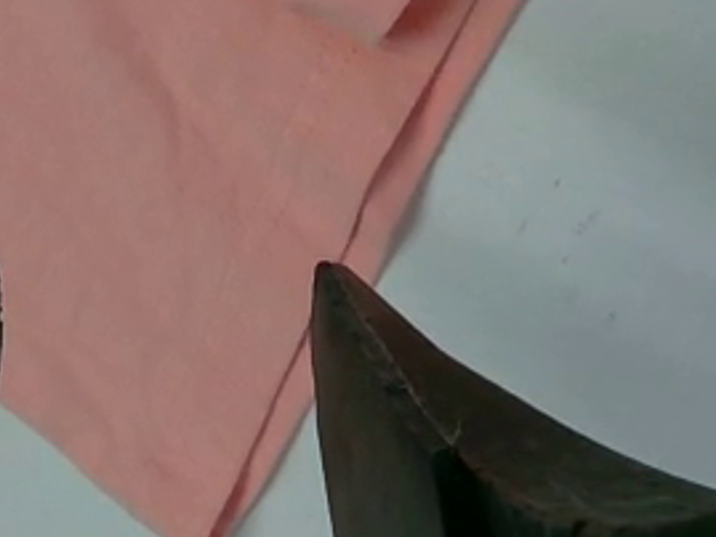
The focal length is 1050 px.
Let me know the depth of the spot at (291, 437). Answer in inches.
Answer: It's 11.4 inches away.
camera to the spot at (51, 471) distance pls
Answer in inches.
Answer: The camera is 12.6 inches from the spot at (51, 471).
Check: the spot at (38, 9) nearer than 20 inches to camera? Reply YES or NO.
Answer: YES
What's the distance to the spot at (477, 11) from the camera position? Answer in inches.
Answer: 9.2 inches.
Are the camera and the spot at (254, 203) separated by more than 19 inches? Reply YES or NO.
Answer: NO
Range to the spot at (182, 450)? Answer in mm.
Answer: About 297 millimetres.
